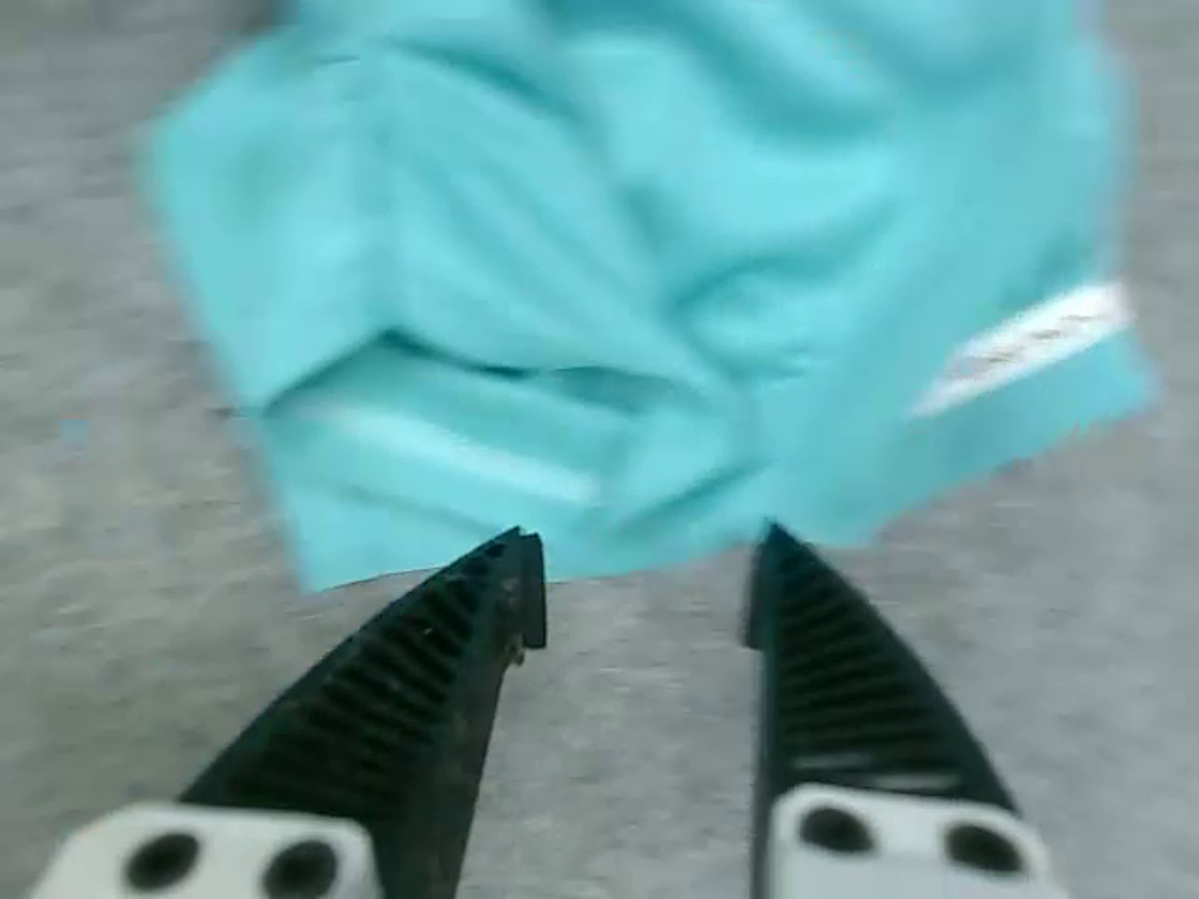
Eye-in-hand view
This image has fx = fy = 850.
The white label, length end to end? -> 54 millimetres
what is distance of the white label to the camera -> 212 millimetres
